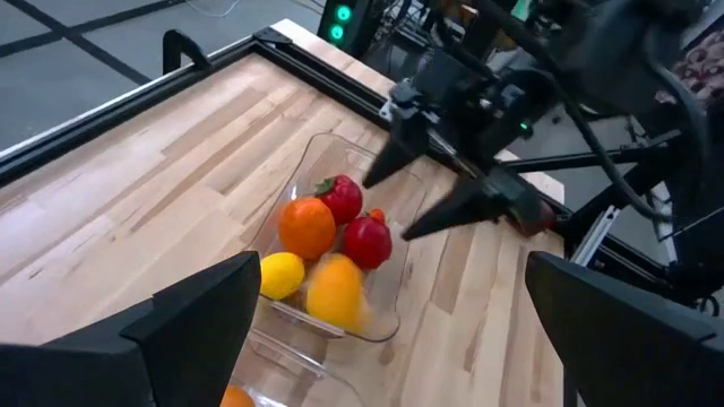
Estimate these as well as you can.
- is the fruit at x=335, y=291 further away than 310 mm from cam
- yes
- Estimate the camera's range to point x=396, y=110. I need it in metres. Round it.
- Point x=396, y=110 has a depth from the camera of 0.35 m.
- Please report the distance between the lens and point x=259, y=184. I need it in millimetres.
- Point x=259, y=184 sits 538 mm from the camera.
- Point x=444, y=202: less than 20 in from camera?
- yes
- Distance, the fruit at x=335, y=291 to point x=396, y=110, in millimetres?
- From the fruit at x=335, y=291 to point x=396, y=110 it is 199 mm.
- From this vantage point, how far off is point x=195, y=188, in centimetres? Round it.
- From the lens, point x=195, y=188 is about 49 cm away.
